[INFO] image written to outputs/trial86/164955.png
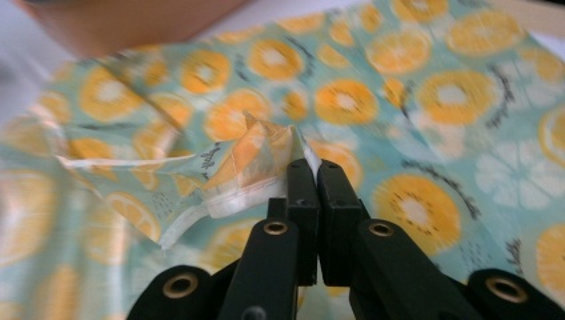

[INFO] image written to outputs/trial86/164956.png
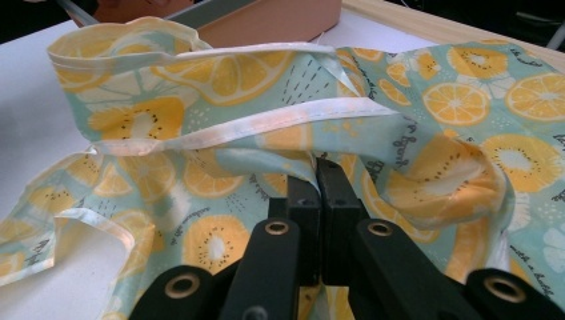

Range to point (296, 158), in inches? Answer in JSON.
{"estimate_in": 4.4}
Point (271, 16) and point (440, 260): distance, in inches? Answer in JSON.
{"estimate_in": 9.5}
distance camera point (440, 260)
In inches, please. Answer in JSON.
{"estimate_in": 6.5}
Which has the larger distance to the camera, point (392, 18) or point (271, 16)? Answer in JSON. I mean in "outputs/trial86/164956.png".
{"estimate": "point (392, 18)"}
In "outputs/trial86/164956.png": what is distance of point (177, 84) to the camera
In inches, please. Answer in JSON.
{"estimate_in": 5.9}
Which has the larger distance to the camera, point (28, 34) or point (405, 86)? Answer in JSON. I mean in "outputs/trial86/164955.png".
{"estimate": "point (28, 34)"}
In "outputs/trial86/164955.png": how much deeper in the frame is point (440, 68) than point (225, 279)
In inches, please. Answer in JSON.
{"estimate_in": 6.4}
